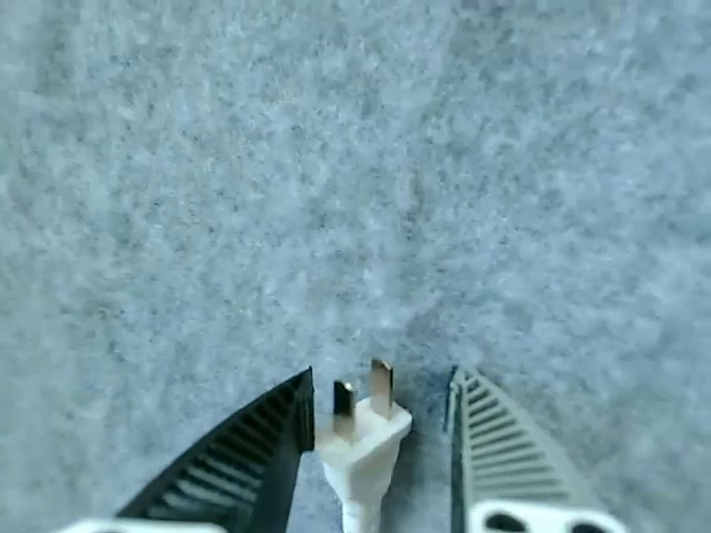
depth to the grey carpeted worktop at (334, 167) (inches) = 5.1
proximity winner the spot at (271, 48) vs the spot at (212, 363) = spot at (271, 48)
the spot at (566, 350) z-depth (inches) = 4.9
